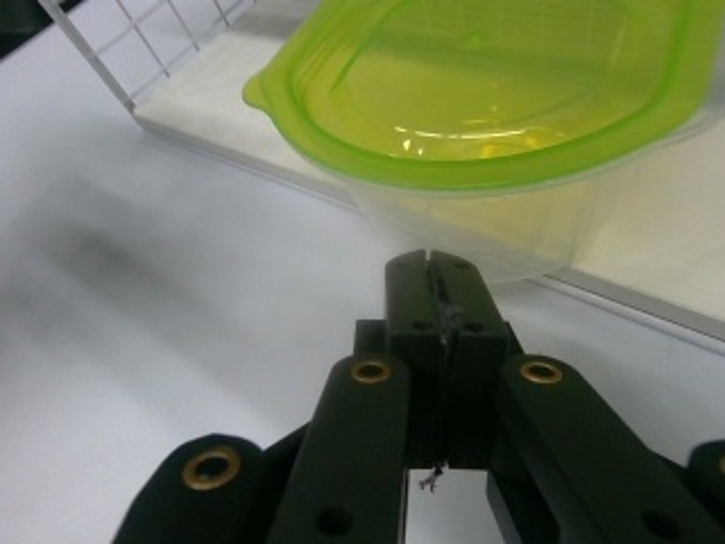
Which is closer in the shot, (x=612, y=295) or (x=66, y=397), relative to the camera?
(x=612, y=295)

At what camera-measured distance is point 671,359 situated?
0.136 m

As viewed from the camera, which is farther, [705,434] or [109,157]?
[109,157]

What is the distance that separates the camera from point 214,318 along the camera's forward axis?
0.188m

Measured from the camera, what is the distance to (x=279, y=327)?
0.585 feet

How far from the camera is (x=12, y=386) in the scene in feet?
0.643

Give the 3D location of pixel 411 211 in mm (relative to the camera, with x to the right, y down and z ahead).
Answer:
(17, -21, 174)

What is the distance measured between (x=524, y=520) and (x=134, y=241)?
20.9 centimetres

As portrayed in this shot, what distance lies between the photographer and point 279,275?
0.192 metres

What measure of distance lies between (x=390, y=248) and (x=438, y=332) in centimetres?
10.9

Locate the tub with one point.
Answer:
(499,78)

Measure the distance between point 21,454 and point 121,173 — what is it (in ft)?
0.468

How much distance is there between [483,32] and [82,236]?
0.682ft

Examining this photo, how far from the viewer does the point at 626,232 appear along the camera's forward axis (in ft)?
0.480

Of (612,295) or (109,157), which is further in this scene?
(109,157)

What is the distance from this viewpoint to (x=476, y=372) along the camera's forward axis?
0.251 ft

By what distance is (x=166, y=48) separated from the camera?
1.059 ft

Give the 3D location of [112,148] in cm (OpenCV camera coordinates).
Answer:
(-13.8, -6.8, 27.4)
